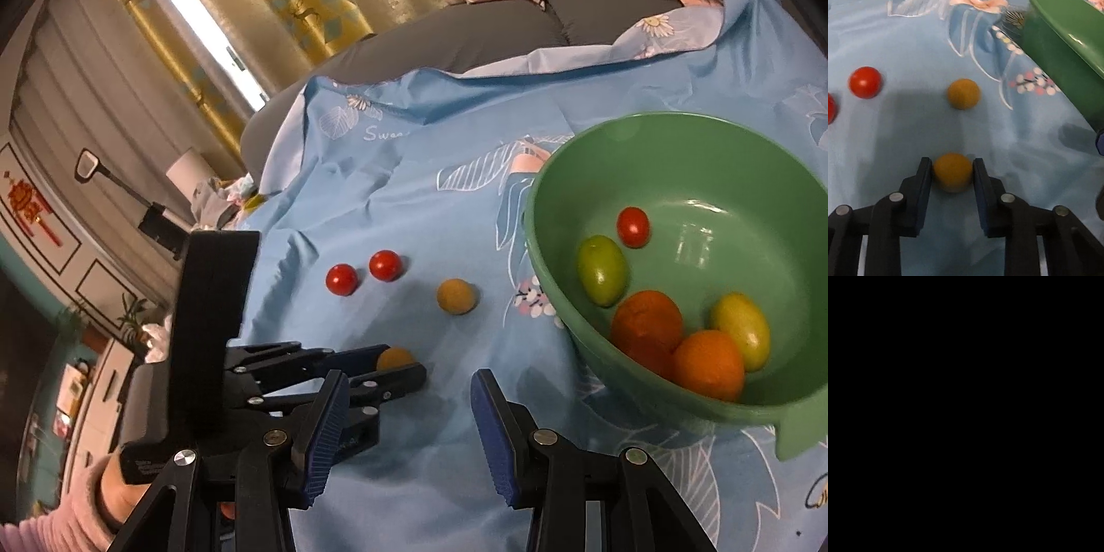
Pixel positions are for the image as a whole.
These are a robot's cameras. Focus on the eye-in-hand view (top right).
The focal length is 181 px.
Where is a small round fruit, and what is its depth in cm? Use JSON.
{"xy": [952, 171], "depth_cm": 10.6}
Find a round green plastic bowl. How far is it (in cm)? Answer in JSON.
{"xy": [1086, 64], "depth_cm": 10.2}
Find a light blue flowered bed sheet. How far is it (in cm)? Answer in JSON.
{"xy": [865, 43], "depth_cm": 17.4}
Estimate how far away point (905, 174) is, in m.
0.123
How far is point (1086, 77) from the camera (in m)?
0.109
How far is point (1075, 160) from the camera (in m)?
0.118
